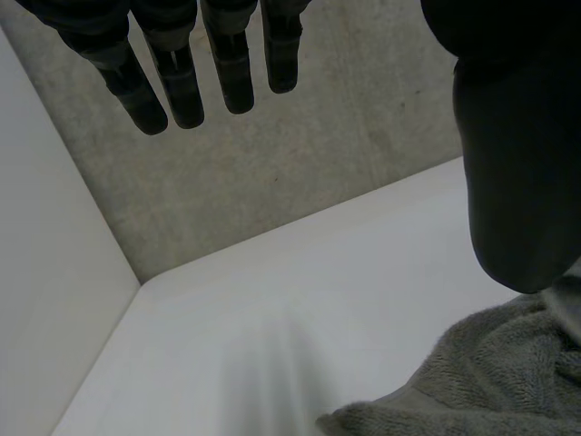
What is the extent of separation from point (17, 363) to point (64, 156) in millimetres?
409

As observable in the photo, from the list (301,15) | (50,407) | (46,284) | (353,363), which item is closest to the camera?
(353,363)

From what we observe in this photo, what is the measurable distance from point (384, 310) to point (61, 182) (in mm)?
583

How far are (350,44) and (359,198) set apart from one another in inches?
12.19

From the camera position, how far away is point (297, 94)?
0.715 meters

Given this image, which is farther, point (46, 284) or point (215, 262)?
point (215, 262)

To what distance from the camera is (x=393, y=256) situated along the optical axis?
0.485 meters

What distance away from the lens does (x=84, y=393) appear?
443 mm

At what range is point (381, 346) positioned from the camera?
0.334m

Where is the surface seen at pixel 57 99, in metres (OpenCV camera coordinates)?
(-0.439, -0.228, 0.663)

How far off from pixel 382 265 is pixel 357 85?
42.1cm

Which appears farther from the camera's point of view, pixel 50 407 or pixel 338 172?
pixel 338 172

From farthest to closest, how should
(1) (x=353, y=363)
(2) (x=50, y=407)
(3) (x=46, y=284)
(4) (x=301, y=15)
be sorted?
(4) (x=301, y=15) → (3) (x=46, y=284) → (2) (x=50, y=407) → (1) (x=353, y=363)

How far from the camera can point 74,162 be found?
2.277 feet

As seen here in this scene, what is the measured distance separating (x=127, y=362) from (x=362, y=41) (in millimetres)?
695

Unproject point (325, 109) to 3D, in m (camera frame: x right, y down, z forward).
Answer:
(0.070, -0.229, 0.730)

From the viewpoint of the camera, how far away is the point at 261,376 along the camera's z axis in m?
0.355

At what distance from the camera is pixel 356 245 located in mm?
558

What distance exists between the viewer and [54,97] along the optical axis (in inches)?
26.05

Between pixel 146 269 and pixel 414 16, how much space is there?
76.2 centimetres

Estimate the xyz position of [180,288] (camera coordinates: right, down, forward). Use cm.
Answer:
(-20.4, 12.4, 65.2)

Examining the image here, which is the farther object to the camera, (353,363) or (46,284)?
(46,284)

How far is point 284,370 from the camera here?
35.1 cm
